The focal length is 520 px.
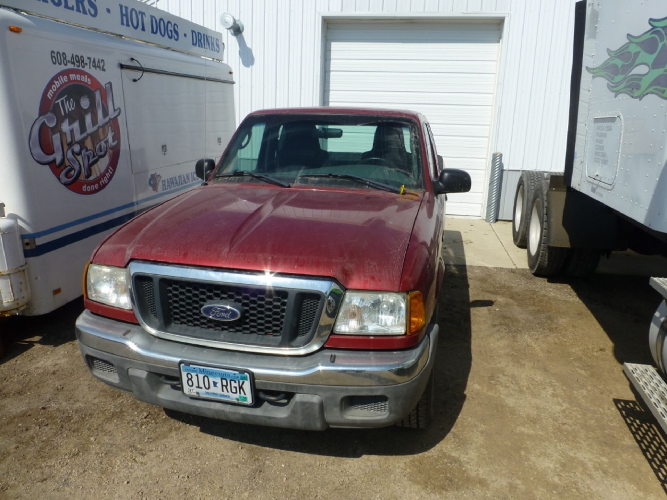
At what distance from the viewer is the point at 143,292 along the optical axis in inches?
104

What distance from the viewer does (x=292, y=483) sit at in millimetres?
2705

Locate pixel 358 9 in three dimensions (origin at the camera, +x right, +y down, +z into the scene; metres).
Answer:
(0.42, -4.06, 8.68)

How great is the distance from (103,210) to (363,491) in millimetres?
3502

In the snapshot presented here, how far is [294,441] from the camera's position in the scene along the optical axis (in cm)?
304

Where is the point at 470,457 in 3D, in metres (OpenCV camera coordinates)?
(0.78, 1.18, 2.93)

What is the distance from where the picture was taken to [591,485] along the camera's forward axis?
2.72 meters

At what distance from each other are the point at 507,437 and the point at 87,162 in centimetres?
395

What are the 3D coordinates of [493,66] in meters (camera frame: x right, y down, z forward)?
(2.75, -3.15, 8.83)

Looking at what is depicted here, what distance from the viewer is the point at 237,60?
9.23 m

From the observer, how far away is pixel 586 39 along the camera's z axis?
4.47m

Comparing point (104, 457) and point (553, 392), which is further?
point (553, 392)

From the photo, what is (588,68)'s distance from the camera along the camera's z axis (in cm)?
439

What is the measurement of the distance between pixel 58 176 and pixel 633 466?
445cm

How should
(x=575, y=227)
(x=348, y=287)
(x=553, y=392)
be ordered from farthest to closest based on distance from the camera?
(x=575, y=227) > (x=553, y=392) > (x=348, y=287)

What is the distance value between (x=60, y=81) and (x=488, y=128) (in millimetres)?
7036

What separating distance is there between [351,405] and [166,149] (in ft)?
14.2

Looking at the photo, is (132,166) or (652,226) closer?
(652,226)

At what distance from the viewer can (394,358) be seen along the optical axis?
94.9 inches

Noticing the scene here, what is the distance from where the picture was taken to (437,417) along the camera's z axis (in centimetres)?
328

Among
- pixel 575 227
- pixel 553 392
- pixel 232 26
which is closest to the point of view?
pixel 553 392

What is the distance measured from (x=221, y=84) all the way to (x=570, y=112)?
15.3 ft

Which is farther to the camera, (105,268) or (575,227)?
(575,227)
